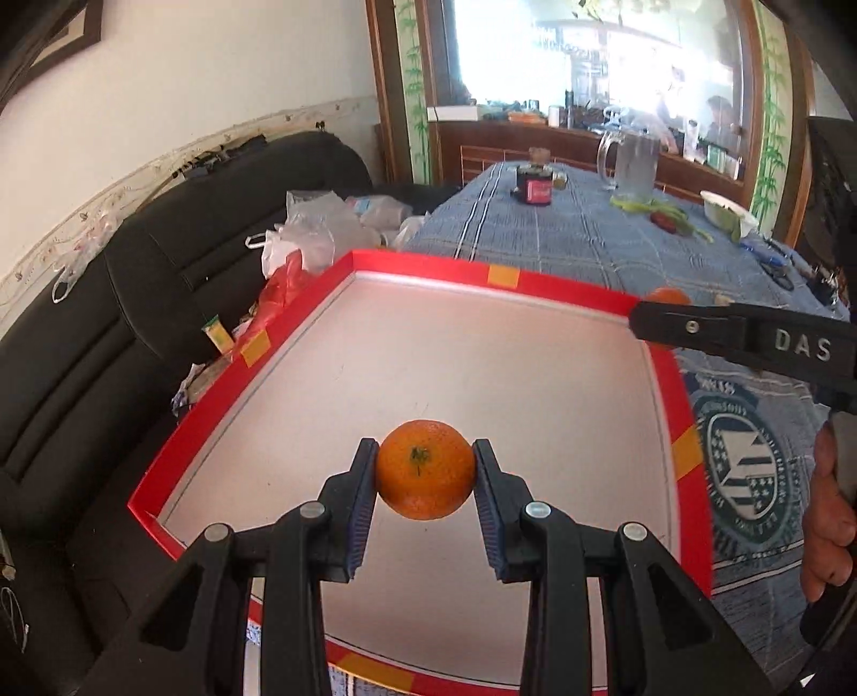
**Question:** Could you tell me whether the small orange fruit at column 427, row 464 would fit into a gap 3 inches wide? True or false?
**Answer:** True

